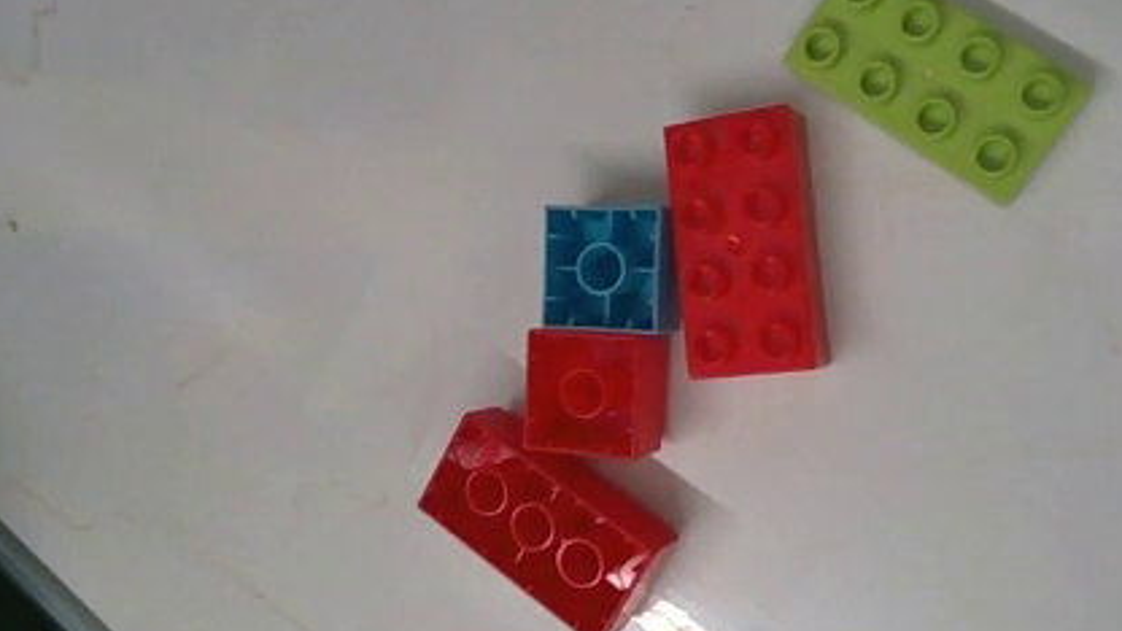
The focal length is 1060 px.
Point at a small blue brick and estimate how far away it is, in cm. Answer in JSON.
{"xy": [610, 252], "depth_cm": 27.1}
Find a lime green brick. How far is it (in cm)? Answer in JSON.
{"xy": [886, 44], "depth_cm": 24.9}
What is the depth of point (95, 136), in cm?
37.1
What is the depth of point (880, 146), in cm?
26.0
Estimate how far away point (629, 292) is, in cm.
26.8
